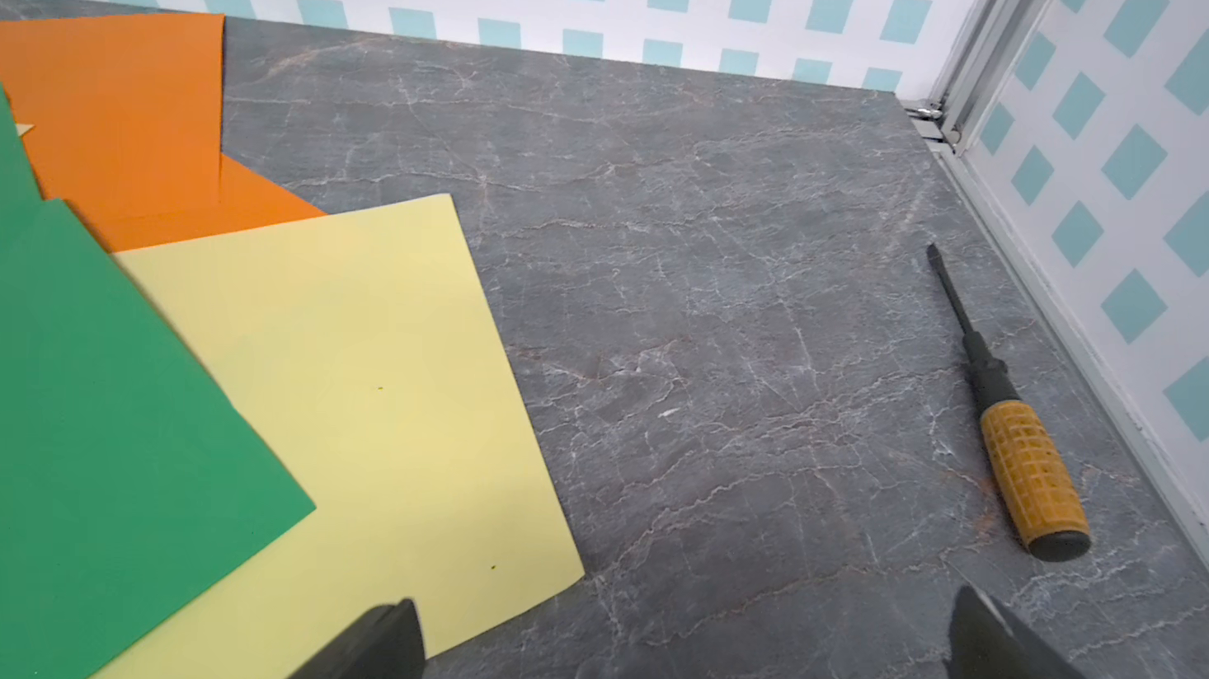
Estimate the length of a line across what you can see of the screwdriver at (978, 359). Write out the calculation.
Actual span: about 16.1 cm
Opposite edges: (928, 245), (1068, 559)
Span in pixels = sqrt((1068 - 928)^2 + (559 - 245)^2) = 344 px
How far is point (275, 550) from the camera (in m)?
0.165
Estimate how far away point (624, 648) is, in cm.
16.3
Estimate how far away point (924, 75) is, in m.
0.464
